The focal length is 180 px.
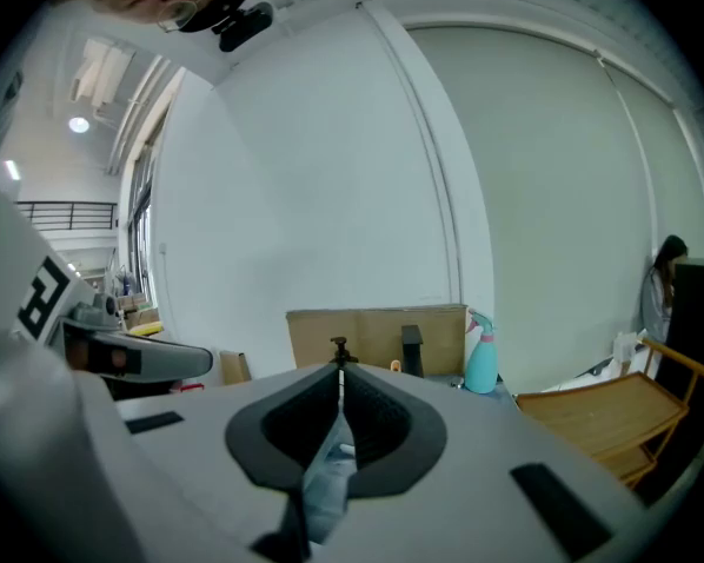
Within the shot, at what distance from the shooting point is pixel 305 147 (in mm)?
561

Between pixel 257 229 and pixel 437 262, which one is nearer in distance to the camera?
pixel 437 262

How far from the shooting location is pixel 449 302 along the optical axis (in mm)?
484

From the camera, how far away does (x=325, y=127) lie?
529mm

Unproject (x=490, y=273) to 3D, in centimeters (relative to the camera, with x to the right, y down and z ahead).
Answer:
(37.9, -2.0, 41.9)

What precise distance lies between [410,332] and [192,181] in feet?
4.73

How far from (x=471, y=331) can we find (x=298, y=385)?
0.51 meters

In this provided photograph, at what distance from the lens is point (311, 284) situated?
0.61 metres

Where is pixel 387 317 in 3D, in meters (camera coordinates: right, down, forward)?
(0.108, 0.108, 0.522)

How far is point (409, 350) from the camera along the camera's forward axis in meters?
0.41

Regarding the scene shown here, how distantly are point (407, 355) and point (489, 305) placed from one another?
27.2 centimetres

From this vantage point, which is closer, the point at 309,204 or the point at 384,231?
the point at 384,231

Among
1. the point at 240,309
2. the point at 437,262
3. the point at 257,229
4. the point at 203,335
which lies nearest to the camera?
the point at 437,262

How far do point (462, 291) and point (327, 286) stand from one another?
0.41 metres

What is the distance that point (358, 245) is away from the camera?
1.793ft

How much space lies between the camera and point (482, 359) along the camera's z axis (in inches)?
13.85

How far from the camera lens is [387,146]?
1.578 feet

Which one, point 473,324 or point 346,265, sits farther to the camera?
point 346,265

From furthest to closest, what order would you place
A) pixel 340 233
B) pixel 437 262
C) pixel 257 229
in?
pixel 257 229
pixel 340 233
pixel 437 262

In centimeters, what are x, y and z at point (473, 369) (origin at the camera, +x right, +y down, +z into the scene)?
(30.1, 21.6, 36.6)

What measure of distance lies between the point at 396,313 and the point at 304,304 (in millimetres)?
323

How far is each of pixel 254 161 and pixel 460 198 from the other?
81.6 centimetres

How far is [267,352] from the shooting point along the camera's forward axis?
2.344ft
